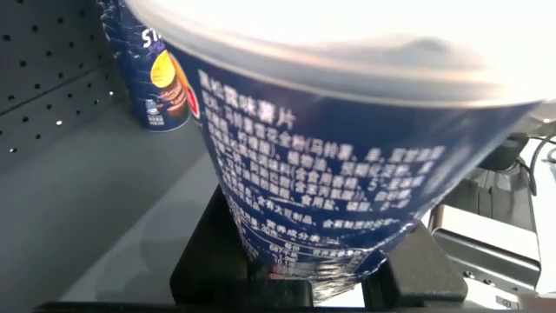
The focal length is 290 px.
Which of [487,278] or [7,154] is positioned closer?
[7,154]

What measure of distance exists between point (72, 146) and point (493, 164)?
0.644m

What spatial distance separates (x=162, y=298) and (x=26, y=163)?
0.219 meters

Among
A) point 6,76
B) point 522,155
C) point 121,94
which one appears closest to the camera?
point 6,76

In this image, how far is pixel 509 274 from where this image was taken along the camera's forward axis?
40.6cm

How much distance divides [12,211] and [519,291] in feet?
2.041

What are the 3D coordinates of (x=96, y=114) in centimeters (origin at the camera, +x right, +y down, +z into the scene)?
(-23.4, -5.7, 36.1)

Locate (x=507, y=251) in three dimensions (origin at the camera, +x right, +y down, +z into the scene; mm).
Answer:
(336, 136, 411)

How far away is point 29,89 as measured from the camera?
0.282 m

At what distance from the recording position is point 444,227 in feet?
1.434

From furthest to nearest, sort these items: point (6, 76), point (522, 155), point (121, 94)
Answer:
point (522, 155), point (121, 94), point (6, 76)

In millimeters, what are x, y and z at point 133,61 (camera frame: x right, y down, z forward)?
(-145, -98, 282)

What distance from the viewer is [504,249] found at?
0.412 m

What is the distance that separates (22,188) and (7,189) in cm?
1.2

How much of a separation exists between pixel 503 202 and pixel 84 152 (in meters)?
0.620

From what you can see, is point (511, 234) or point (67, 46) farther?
point (511, 234)

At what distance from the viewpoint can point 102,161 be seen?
306mm

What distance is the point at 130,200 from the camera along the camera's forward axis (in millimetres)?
272

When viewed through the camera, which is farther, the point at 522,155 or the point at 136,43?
the point at 522,155

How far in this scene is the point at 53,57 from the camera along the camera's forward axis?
0.953ft

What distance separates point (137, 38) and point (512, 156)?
1.937 ft

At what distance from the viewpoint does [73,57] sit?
12.12 inches

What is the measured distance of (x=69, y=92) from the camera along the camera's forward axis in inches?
12.52
